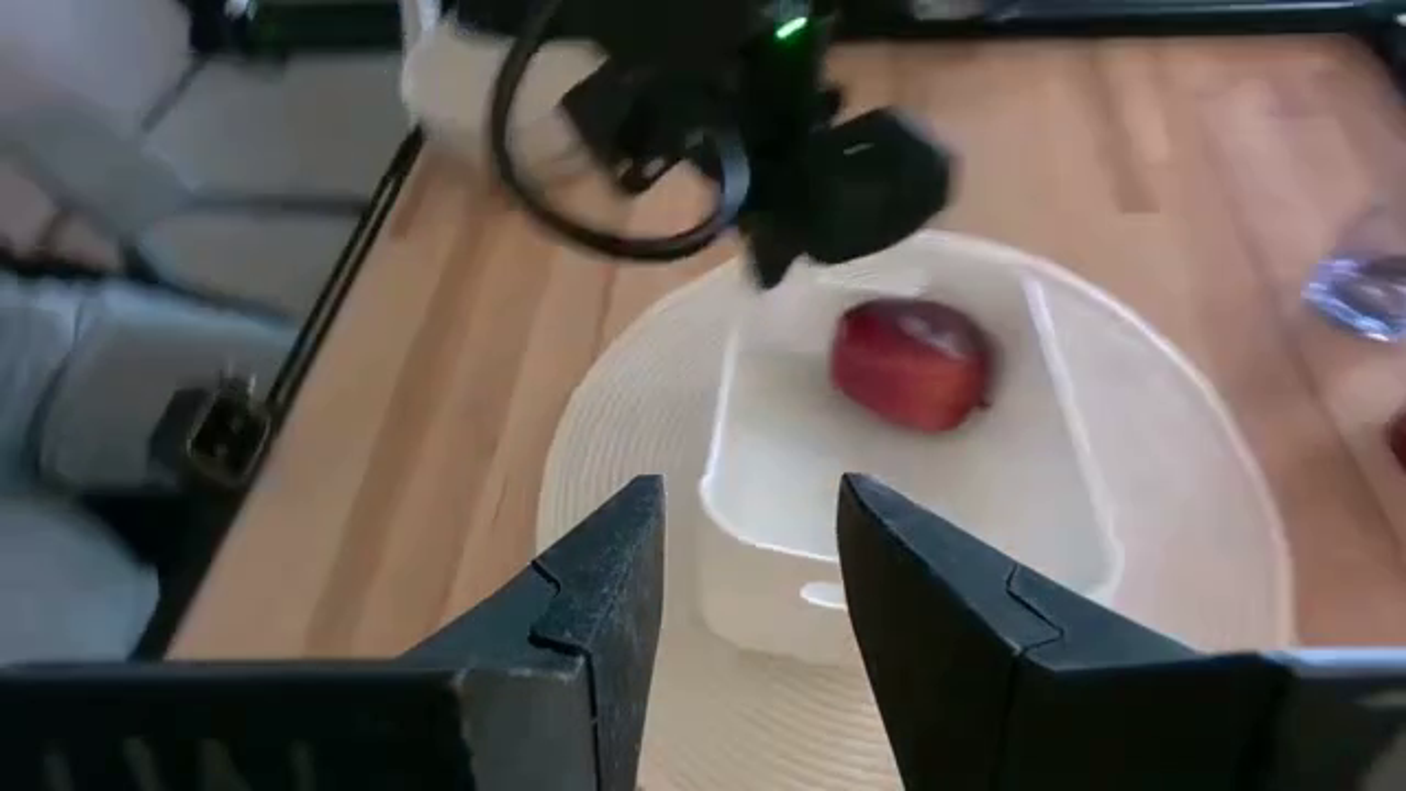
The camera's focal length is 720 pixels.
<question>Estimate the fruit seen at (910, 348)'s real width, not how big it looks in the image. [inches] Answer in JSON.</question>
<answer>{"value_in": 3.1}</answer>
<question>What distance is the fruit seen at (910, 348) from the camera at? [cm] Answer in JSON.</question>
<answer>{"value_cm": 33.9}</answer>
